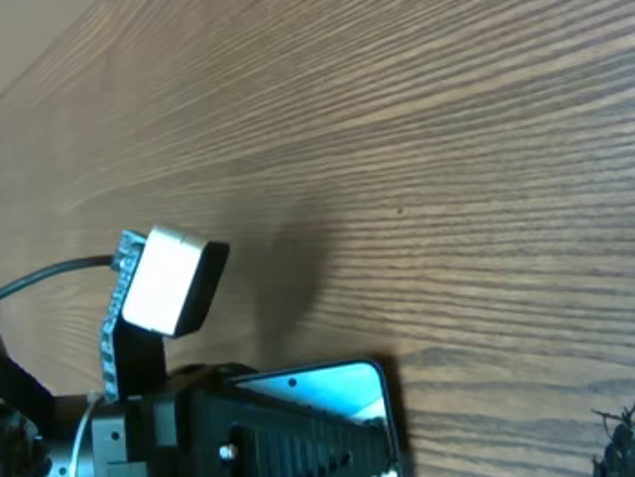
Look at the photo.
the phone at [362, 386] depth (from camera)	0.252m
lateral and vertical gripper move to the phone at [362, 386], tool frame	0.017m to the right / 0.092m down
